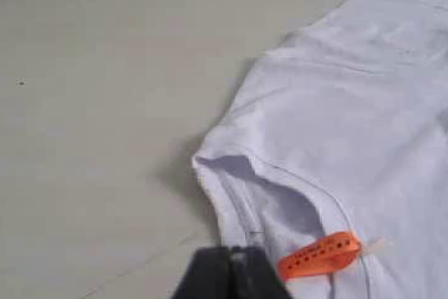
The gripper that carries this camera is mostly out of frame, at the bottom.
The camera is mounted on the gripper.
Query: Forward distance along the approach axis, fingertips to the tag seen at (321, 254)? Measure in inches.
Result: 7.2
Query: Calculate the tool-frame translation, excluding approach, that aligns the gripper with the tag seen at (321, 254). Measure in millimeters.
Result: right by 51 and down by 106
